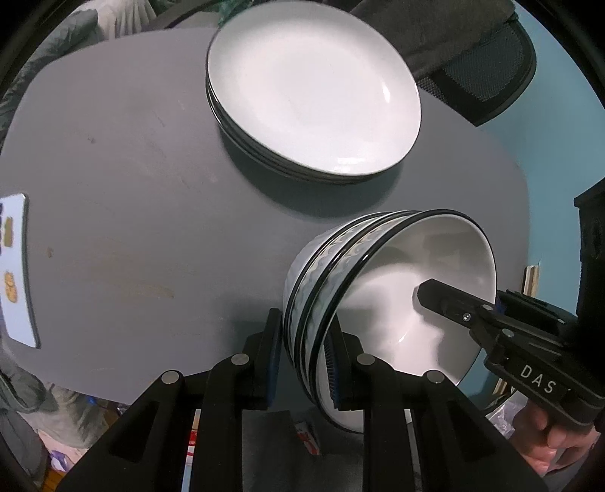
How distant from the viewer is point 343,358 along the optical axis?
81 millimetres

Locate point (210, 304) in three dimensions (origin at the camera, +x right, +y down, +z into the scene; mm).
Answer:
(-67, 37, 162)

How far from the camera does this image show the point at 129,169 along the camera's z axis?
0.436 feet

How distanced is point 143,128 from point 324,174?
14.8cm

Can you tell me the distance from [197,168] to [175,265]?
0.238ft

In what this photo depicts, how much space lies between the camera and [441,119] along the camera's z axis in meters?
0.227

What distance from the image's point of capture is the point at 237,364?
2.95 inches

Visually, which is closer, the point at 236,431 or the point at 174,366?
the point at 236,431

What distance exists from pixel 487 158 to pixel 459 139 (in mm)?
88

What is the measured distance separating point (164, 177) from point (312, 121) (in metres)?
0.122

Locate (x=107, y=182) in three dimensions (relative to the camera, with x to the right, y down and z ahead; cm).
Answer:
(-15.0, -5.7, 12.7)

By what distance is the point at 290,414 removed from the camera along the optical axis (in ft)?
0.620

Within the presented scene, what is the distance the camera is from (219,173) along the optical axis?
0.514ft

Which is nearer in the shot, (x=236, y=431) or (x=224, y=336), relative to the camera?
(x=236, y=431)

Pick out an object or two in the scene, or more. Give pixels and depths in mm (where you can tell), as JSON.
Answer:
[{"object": "black mesh chair", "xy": [480, 64]}, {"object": "grey table", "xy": [132, 227], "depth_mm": 138}, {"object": "white phone", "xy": [15, 265]}]

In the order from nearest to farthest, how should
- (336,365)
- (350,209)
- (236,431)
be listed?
(236,431) < (336,365) < (350,209)

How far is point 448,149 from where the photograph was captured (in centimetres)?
23.2

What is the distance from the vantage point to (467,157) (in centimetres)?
24.7
